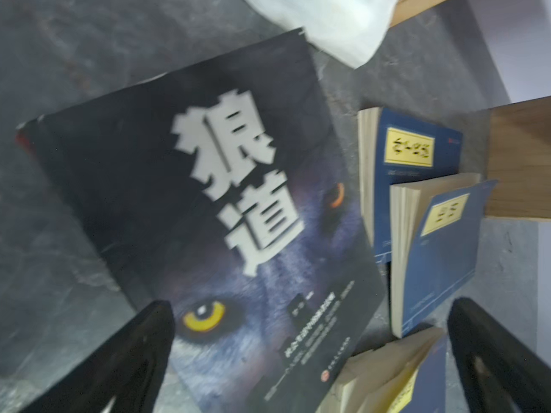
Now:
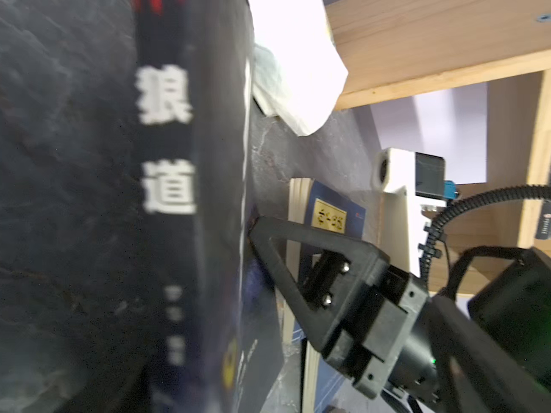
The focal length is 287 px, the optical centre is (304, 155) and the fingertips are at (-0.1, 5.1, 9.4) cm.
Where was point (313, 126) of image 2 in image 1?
[368, 53]
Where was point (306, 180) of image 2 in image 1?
[375, 110]
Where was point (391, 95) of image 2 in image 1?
out of view
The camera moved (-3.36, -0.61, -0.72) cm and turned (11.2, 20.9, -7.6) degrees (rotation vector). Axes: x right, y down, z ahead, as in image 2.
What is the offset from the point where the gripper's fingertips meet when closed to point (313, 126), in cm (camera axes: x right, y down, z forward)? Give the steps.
Match in image 1: (368, 53)
Lens distortion: small
Corrected for the turn = (368, 53) rotated by (-11.2, -20.9, 7.6) degrees = (270, 116)
Shift in x = 270 - 313 = -43 px
Pixels from centre = 270 - 304 = -34 px
Depth = (focal length * move right - pixels from centre * move ahead) / shift = (287 * (-3.36) - (-34) * (-0.72)) / (-43) = (-964.32 - 24.48) / (-43) = -988.8 / (-43) = 23.0 cm
Right of the camera = (x - centre x) * depth / focal length = (313 - 304) * 23.0 / 287 = 0.7 cm
Down from the camera = (y - centre y) * depth / focal length = (126 - 155) * 23.0 / 287 = -2.3 cm
Offset = (right, down, depth) - fingertips = (0.7, -2.3, 23.0) - (-0.1, 5.1, 9.4) = (0.8, -7.4, 13.6) cm
Between the fingers? no
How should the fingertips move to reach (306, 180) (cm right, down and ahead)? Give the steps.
Match in image 1: (375, 110)
Lens distortion: small
Corrected for the turn = (375, 110) rotated by (-11.2, -20.9, 7.6) degrees = (270, 170)
Shift in x = 270 - 306 = -36 px
Pixels from centre = 270 - 304 = -34 px
Depth = (focal length * move right - pixels from centre * move ahead) / shift = (287 * (-3.36) - (-34) * (-0.72)) / (-36) = (-964.32 - 24.48) / (-36) = -988.8 / (-36) = 27.5 cm
Right of the camera ≈ 0.2 cm
Down from the camera ≈ 2.2 cm
Offset = (right, down, depth) - fingertips = (0.2, 2.2, 27.5) - (-0.1, 5.1, 9.4) = (0.3, -2.9, 18.1) cm
Between the fingers? no
